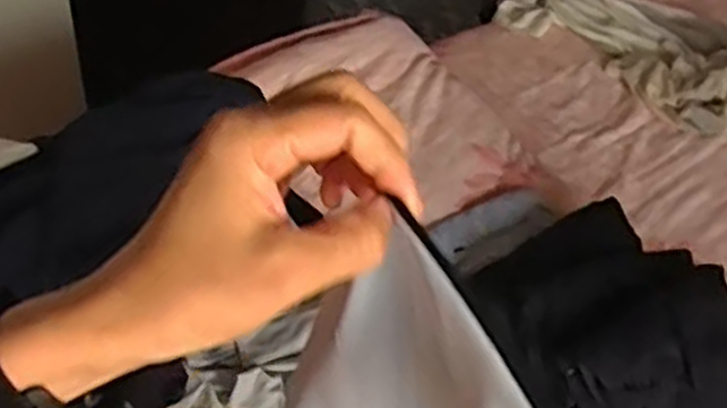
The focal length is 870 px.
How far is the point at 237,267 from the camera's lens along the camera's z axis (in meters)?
0.300

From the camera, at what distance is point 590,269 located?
101.7 cm

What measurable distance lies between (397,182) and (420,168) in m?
0.919

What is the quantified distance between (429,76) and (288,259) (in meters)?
1.092

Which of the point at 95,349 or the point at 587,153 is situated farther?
the point at 587,153

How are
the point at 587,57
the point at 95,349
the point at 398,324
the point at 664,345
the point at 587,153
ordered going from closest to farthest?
1. the point at 95,349
2. the point at 398,324
3. the point at 664,345
4. the point at 587,153
5. the point at 587,57

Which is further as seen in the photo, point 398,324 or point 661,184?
point 661,184

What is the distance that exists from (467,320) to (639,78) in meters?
1.415

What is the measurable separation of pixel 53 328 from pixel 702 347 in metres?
0.822

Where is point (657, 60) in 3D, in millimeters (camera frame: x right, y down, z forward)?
(535, -262, 1622)

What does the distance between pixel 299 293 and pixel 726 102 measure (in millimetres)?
1414

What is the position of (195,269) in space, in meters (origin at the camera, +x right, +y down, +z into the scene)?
(-0.059, 0.023, 0.303)

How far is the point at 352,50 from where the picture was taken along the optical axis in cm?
133.7

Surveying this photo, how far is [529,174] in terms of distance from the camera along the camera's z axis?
1.279m

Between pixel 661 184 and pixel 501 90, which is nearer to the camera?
pixel 661 184

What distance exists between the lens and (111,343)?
1.011 feet

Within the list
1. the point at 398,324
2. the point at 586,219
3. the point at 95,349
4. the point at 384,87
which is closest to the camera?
the point at 95,349

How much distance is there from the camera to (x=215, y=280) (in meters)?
0.301

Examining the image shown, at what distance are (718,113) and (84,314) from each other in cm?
142.4

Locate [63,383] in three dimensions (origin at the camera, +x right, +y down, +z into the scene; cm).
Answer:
(-11.2, 6.7, 32.2)

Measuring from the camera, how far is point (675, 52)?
163.8cm

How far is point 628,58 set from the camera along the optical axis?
163.3 centimetres

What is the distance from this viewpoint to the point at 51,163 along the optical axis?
1059mm
